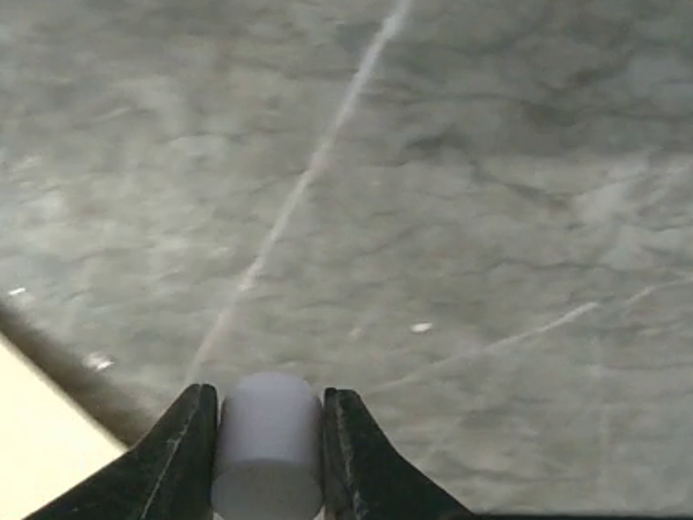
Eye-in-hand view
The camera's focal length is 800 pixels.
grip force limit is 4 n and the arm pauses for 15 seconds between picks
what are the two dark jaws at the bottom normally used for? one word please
gripping

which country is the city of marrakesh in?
morocco

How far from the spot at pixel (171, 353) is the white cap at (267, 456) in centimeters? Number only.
11.4

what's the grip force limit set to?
4 n

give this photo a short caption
white cylinder held over grey marbled surface

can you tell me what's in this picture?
two dark gripper fingers hold a pale, rounded cylinder above a grey marbled surface with light veins, with a cream-coloured edge at the lower left.

